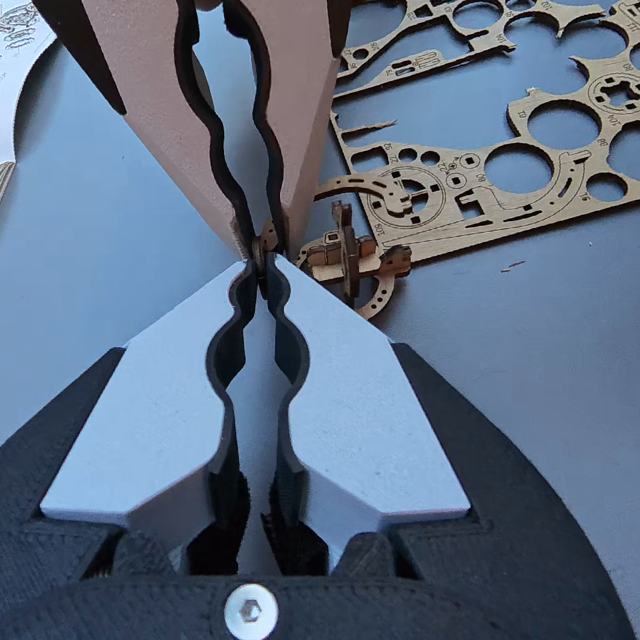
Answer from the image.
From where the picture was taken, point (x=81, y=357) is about 0.171 meters away.
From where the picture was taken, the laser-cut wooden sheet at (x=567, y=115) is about 0.195 meters away.
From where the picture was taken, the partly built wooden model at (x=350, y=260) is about 0.142 meters away.
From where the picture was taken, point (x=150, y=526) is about 0.064 meters away.
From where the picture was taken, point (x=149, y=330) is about 0.097 meters away.
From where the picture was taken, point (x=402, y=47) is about 0.220 meters away.
